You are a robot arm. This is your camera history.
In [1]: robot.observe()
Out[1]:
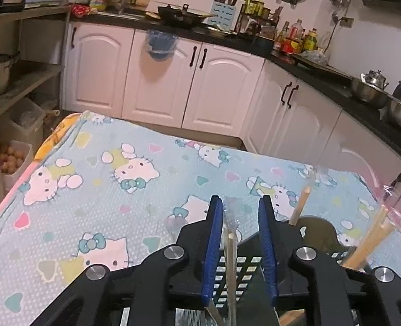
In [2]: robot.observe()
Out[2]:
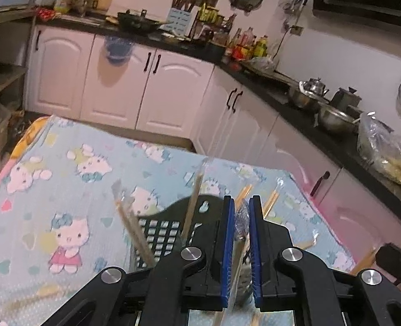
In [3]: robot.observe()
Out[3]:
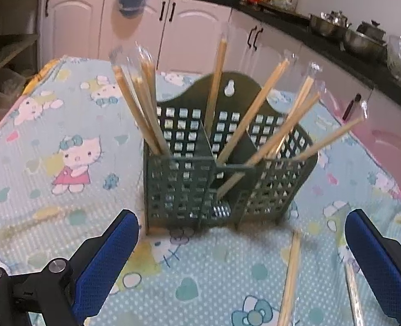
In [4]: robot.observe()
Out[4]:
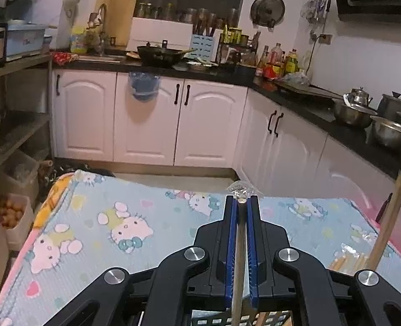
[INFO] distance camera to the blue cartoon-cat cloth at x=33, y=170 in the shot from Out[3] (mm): 295
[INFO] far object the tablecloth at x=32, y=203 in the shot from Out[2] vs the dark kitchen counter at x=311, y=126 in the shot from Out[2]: dark kitchen counter
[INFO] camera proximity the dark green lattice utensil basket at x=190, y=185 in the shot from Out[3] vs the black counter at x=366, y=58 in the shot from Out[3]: dark green lattice utensil basket
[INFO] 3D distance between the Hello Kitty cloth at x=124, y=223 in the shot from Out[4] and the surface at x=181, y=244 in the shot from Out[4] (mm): 118
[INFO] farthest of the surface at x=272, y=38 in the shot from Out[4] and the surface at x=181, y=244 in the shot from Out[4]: surface at x=272, y=38 in the shot from Out[4]
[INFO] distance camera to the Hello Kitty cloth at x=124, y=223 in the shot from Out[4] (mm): 474
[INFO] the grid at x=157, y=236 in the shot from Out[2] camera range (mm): 323
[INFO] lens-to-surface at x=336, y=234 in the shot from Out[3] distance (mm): 300
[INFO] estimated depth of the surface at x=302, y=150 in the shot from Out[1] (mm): 1030
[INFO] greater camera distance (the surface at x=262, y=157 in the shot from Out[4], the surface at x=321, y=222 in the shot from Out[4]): surface at x=262, y=157 in the shot from Out[4]
